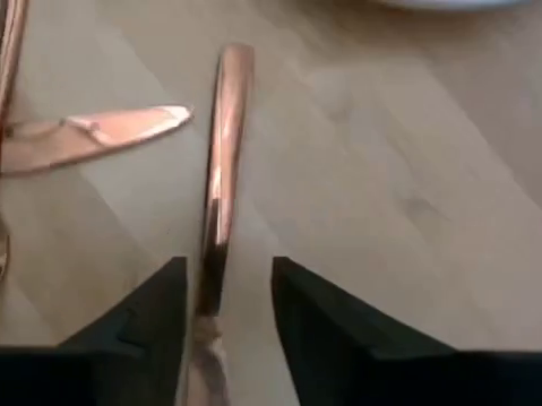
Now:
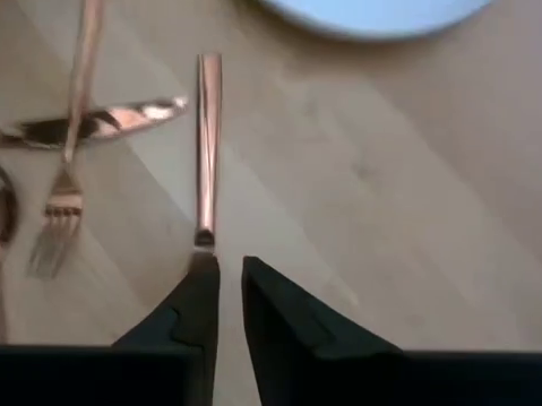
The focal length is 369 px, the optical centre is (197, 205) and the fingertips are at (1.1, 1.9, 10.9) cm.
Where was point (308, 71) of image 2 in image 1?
[341, 56]
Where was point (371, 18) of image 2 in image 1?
out of view
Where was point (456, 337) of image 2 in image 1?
out of view
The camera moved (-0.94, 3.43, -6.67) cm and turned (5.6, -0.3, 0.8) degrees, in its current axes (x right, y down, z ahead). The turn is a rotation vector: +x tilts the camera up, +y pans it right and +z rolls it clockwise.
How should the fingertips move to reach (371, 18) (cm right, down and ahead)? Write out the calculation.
Match in image 1: out of view, so can't triangulate
Depth ≈ 21.8 cm
Right of the camera ≈ 10.4 cm
Down from the camera ≈ -11.2 cm
Offset = (right, down, depth) − fingertips = (10.4, -11.2, 21.8) − (1.1, 1.9, 10.9) = (9.3, -13.1, 10.9) cm
Between the fingers? no
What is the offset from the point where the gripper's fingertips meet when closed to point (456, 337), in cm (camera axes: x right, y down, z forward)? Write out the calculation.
Match in image 1: out of view, so can't triangulate
Depth ≈ 19.9 cm
Right of the camera ≈ 14.2 cm
Down from the camera ≈ 7.2 cm
Offset = (right, down, depth) − fingertips = (14.2, 7.2, 19.9) − (1.1, 1.9, 10.9) = (13.1, 5.3, 9.0) cm
Between the fingers? no
